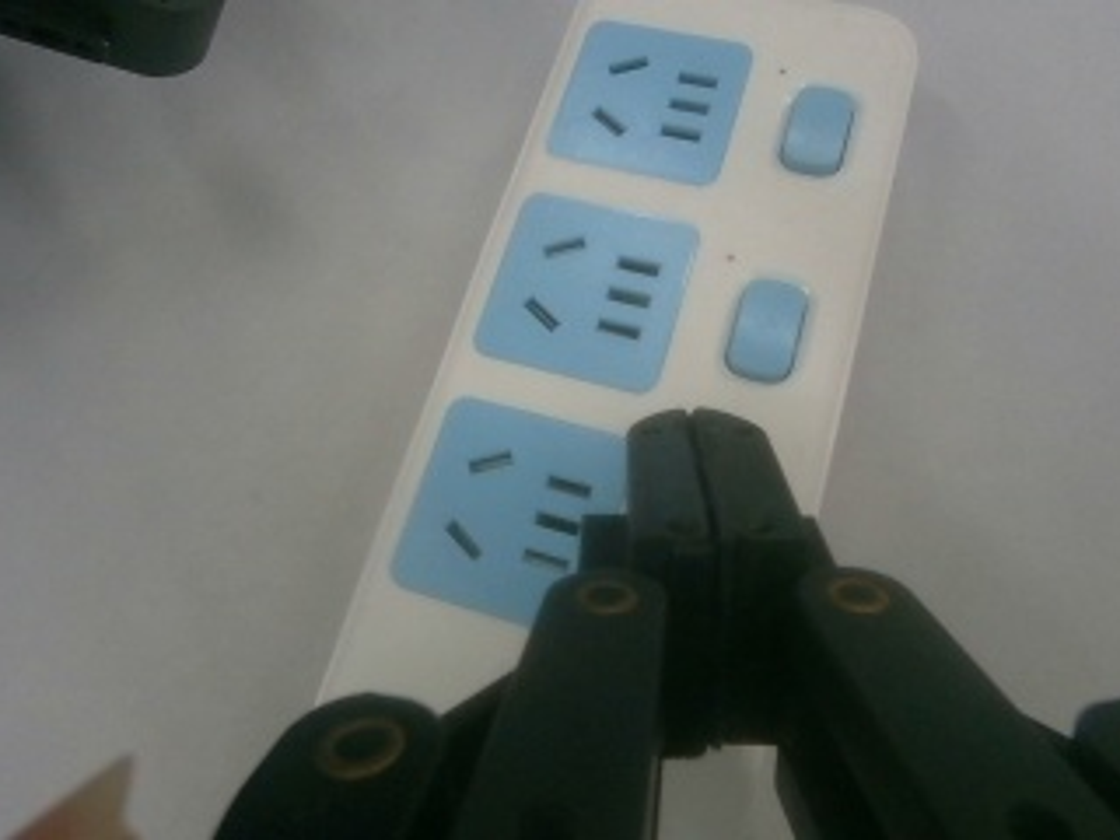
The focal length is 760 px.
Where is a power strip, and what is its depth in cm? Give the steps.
Location: (670, 285)
Edge pixels: (462, 304), (832, 442)
Size in pixels = √((832 − 462)² + (442 − 304)²) = 395 px
Real size ≈ 7.0 cm
Distance from the camera = focal length × real size ÷ size in pixels = 760 × 7.0 ÷ 395 = 13.5 cm
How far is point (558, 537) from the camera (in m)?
0.125
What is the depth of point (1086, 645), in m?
0.141
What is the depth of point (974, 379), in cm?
15.6
